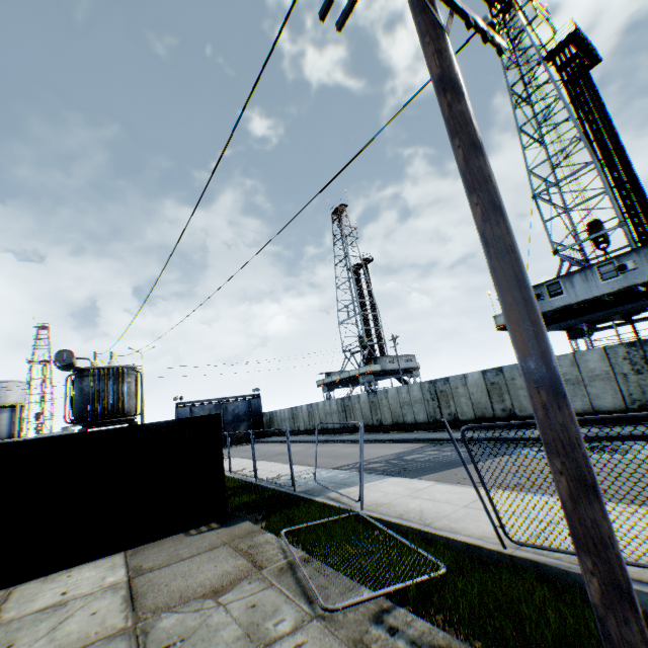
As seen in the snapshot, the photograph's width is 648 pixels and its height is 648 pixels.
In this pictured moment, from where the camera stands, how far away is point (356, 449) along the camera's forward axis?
2111 centimetres

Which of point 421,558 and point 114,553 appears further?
point 114,553

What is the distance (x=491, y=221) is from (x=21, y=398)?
6026cm

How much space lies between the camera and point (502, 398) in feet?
61.2

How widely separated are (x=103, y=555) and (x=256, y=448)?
2665 centimetres

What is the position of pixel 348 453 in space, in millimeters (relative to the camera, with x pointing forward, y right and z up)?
(19906, 1524, -7931)

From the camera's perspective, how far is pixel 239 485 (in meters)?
14.2

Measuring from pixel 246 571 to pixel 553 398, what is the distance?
6372 millimetres

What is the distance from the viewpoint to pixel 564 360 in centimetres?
1612

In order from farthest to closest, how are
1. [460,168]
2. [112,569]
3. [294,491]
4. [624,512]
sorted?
[294,491]
[112,569]
[624,512]
[460,168]

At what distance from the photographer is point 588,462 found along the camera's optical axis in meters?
1.87

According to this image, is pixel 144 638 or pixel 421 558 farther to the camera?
pixel 421 558

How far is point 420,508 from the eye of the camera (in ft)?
25.4

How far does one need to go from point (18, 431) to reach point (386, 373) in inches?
1940

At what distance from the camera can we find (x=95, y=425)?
15617 millimetres

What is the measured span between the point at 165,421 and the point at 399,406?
63.5ft

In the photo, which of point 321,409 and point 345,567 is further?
point 321,409

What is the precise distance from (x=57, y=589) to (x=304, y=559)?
5043 millimetres

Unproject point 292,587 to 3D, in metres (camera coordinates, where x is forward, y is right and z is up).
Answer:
(5.14, -0.51, -4.19)

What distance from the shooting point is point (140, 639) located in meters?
4.44

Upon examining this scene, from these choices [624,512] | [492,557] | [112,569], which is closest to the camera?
[492,557]

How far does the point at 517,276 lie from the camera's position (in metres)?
2.14

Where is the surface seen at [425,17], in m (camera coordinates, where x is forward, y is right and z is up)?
(2.76, 0.87, 2.61)
